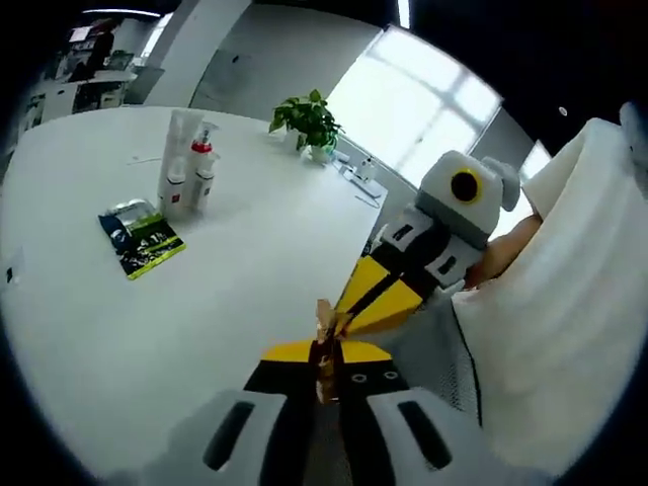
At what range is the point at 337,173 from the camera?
1276 millimetres

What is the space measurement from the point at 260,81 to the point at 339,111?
4.029 feet

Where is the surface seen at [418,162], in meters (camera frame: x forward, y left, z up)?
(2.205, -1.058, 0.938)

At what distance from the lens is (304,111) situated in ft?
3.05

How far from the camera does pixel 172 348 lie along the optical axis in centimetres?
17.4

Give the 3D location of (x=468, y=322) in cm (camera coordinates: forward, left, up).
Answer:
(20.3, -16.8, -9.5)

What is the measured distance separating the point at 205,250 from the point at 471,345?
397 mm

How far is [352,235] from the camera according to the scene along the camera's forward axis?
2.233 feet

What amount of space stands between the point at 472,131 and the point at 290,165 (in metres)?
2.32

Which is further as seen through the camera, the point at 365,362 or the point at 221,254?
the point at 221,254

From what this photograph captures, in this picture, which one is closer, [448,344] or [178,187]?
[448,344]

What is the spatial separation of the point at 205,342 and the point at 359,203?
922mm

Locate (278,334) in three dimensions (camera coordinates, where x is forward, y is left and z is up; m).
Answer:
(0.280, 0.070, -0.131)

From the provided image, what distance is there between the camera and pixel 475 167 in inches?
4.94

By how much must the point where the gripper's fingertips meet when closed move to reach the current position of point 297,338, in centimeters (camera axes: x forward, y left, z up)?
(16.8, 4.3, -9.1)

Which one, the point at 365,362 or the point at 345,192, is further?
the point at 345,192

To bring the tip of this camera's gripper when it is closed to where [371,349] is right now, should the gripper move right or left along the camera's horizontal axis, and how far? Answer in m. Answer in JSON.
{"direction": "right", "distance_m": 0.024}

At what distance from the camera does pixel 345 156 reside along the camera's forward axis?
1.70m

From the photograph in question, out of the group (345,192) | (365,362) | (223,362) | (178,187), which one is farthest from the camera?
(345,192)

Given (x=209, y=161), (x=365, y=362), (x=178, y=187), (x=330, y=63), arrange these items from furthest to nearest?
(x=330, y=63) → (x=209, y=161) → (x=178, y=187) → (x=365, y=362)

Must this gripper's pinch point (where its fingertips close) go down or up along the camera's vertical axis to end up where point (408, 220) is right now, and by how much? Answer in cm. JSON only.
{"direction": "up", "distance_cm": 7.0}

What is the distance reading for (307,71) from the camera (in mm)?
2043

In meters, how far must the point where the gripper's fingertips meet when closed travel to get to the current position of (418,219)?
0.12

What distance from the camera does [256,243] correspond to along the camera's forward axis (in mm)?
398

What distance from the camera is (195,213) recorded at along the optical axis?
0.35m

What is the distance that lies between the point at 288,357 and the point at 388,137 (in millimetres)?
2565

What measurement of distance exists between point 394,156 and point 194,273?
245.4 cm
